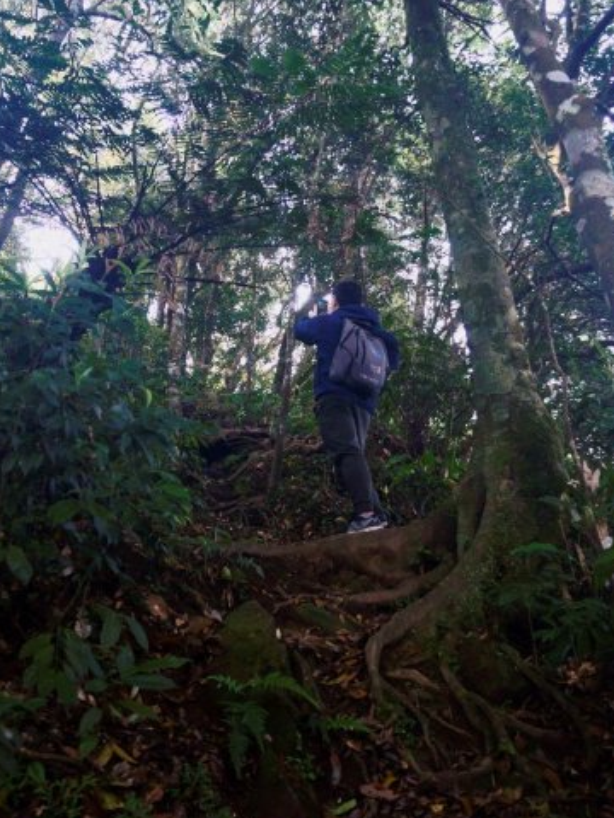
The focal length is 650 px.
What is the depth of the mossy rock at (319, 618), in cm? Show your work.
Edge pixels: (296, 610), (342, 627)
Real size ~ 33.2 cm
Size in pixels = sqrt((342 - 296)**2 + (627 - 610)**2) = 49 px
Depth = focal length * real size / size in pixels = 650 * 33.2 / 49 = 440.4 cm
